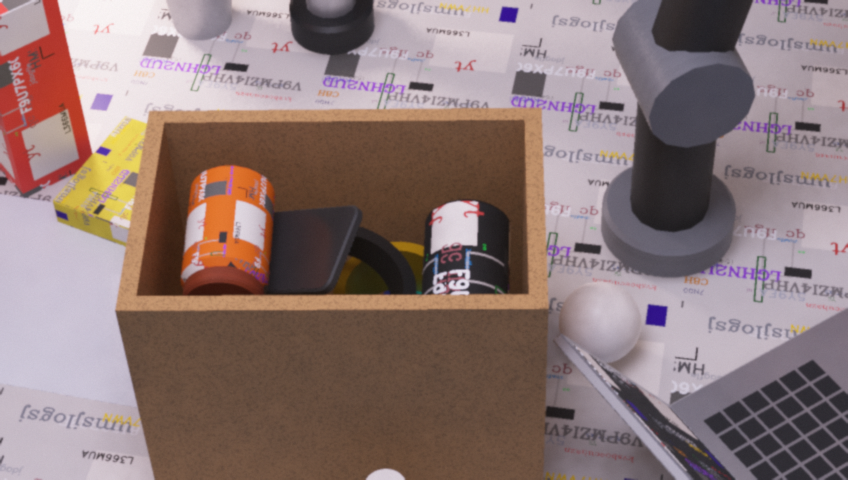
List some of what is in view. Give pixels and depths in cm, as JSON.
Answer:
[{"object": "ball", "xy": [601, 320], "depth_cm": 148.9}]

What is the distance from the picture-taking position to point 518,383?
1352mm

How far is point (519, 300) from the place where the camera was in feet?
4.249

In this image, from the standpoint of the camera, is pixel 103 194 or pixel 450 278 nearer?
pixel 450 278

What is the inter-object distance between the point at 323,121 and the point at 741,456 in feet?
1.358

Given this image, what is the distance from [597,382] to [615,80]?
1.724 feet

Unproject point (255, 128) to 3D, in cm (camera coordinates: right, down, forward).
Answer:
(-12.8, -8.5, 142.8)

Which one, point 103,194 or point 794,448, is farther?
point 103,194

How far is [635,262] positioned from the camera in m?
1.591

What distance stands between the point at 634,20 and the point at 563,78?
28.5 cm

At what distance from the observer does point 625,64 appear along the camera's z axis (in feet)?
4.894

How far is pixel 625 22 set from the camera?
1494 millimetres

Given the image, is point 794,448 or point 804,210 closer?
point 794,448

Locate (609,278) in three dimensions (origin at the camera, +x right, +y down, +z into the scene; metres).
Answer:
(0.158, 0.033, 1.598)

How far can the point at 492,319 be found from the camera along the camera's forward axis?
4.262ft

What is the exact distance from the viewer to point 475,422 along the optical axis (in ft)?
4.551

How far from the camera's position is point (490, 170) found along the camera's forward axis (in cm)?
145.7

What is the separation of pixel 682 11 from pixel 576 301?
24.8cm
